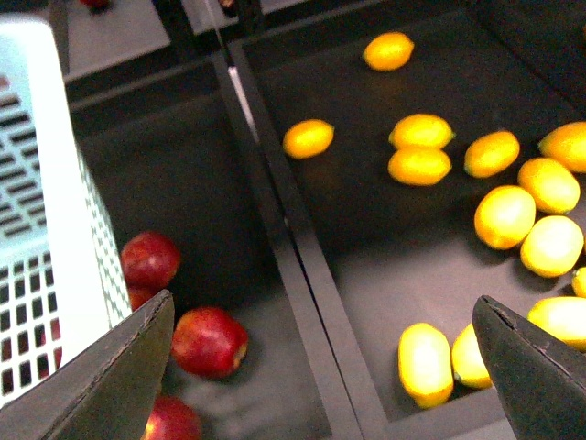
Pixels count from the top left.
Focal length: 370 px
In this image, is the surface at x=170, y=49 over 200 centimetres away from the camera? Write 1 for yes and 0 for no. 0
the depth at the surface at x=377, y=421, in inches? 12.8 inches
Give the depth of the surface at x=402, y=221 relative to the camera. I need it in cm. 50.3 centimetres
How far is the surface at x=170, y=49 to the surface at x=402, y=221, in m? 0.619 metres
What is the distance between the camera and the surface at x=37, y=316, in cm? 32.6 centimetres
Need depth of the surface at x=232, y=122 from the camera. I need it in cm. 60.7 centimetres
